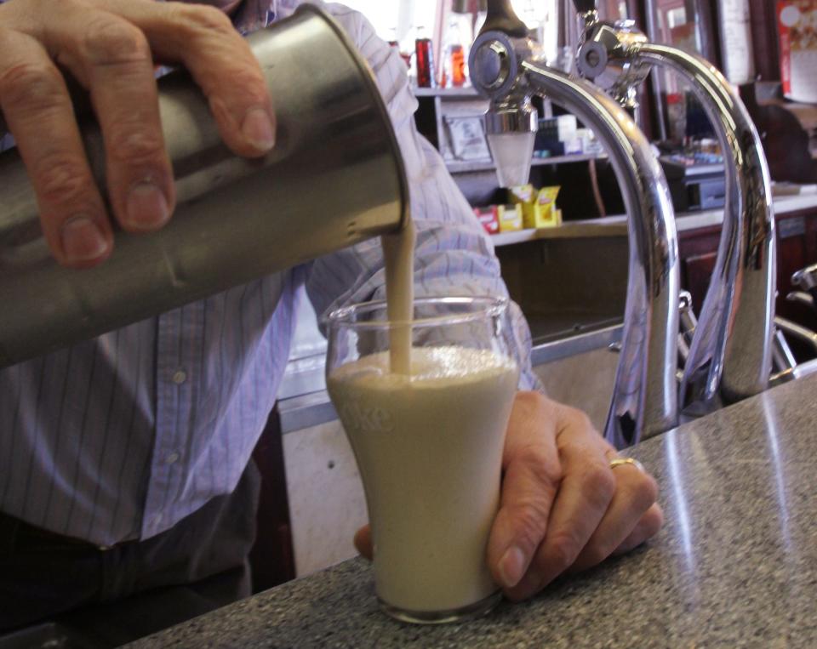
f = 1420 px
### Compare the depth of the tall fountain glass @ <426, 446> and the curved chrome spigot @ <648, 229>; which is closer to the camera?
The tall fountain glass.

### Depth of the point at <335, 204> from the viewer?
26.3 in.

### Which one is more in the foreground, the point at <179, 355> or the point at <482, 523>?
The point at <482, 523>.

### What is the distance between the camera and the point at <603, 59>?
39.8 in.

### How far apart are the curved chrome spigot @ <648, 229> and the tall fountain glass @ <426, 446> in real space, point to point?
12.7 in.

